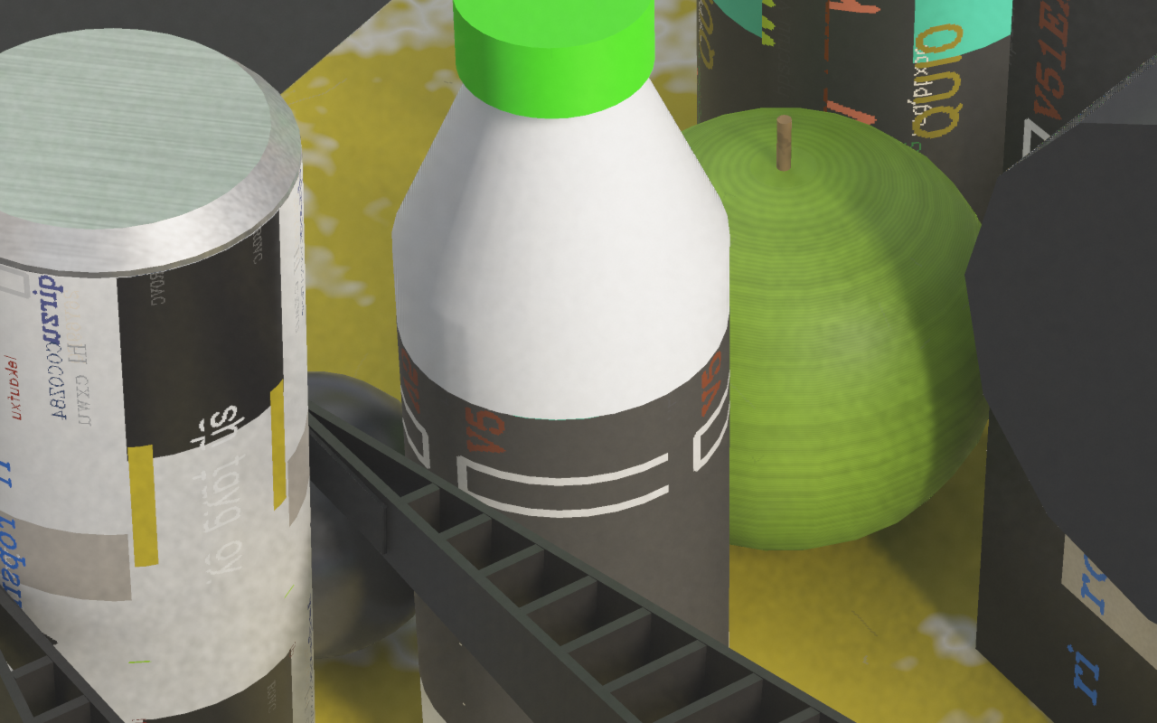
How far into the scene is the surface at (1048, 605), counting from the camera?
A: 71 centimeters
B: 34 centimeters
A
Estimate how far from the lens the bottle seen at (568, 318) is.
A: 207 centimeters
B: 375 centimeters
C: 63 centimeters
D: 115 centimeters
C
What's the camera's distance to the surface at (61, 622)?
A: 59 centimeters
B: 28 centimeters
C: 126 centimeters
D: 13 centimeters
A
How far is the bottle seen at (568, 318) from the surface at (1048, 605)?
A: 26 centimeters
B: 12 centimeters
B
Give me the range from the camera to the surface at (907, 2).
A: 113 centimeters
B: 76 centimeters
B
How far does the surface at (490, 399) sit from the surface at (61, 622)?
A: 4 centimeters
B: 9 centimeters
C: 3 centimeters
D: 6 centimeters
B
